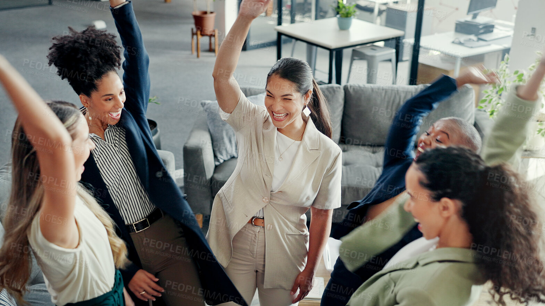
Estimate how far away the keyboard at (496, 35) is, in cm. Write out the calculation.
Opposite edges: (478, 39), (509, 32)
True size ~ 30.8 cm
Apparent size = sqrt((509 - 478)**2 + (39 - 32)**2) = 32 px
Focal length ~ 480 px
Depth = focal length * true size / apparent size = 480 * 30.8 / 32 = 462.0 cm
